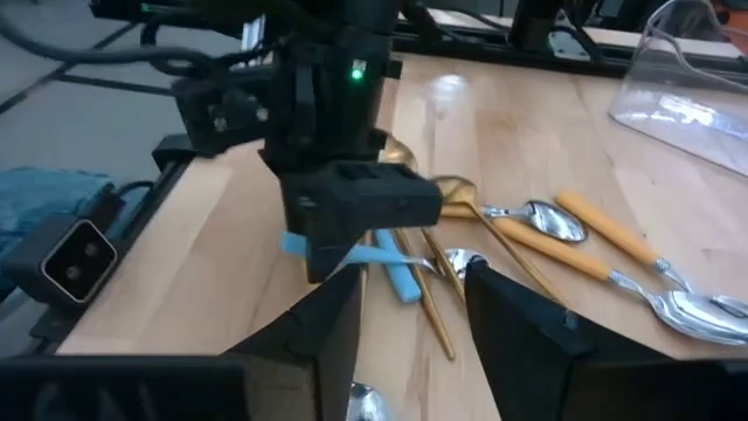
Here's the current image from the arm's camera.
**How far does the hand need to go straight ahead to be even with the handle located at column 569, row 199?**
23.0cm

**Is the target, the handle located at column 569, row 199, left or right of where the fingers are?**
right

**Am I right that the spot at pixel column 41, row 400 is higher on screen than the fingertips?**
no

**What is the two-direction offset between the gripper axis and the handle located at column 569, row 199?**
right by 16.5cm, down by 5.4cm

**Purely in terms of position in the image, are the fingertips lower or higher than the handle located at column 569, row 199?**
lower

